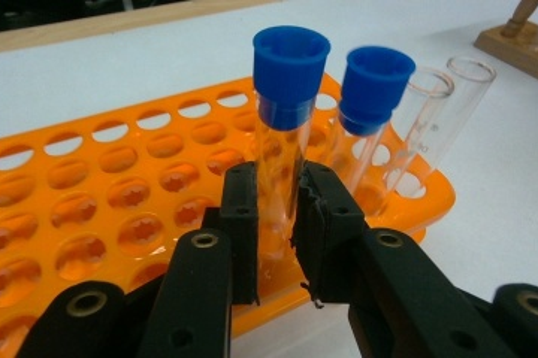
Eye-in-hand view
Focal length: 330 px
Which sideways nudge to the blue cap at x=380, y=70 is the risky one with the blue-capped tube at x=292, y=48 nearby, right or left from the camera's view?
left
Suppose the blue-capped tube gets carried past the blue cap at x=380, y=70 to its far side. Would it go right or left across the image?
right
